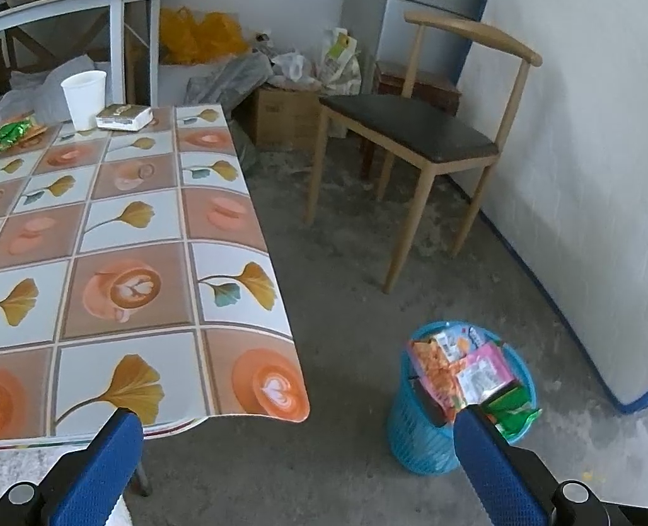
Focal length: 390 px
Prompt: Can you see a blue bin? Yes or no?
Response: yes

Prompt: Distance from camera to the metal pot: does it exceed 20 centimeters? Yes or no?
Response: not visible

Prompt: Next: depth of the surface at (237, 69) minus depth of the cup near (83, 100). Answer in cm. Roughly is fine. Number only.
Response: 89

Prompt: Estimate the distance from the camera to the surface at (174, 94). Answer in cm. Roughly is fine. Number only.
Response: 152

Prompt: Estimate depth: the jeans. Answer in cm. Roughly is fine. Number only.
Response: not in this picture

